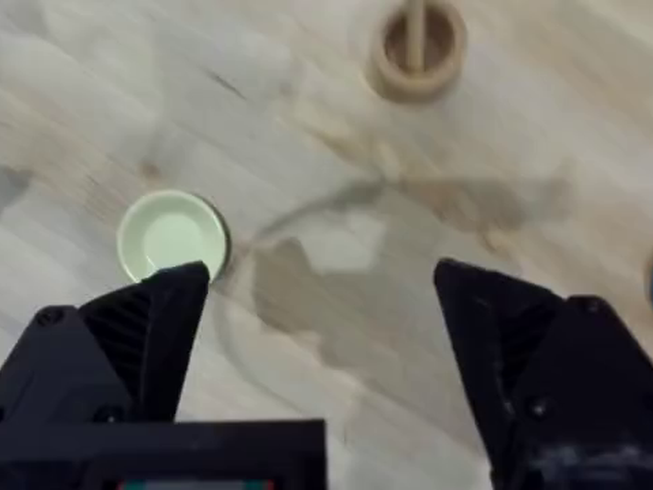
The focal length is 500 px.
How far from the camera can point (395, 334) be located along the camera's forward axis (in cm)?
37.4

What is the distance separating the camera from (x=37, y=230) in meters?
0.37

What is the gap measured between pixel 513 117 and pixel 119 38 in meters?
0.29

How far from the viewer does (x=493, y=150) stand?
0.36 metres

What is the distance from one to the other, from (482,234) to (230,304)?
19.4cm

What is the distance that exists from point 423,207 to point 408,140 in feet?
0.16

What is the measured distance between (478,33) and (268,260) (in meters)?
0.22

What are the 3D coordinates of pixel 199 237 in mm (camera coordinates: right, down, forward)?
(-94, -6, 365)

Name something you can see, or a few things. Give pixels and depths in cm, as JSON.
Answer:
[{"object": "tan wooden container", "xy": [418, 55], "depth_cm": 30.8}, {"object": "pale yellow plate", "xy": [172, 236], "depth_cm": 36.7}]

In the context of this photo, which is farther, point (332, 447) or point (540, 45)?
point (332, 447)

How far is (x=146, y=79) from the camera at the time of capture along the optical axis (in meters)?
0.36

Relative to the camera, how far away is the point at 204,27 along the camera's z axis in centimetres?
35.8

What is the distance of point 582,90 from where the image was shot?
357mm

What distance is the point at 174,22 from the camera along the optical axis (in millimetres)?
358

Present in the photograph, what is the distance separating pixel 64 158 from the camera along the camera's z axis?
0.37m

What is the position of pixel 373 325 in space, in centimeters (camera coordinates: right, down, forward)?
(3.5, 6.1, 37.4)
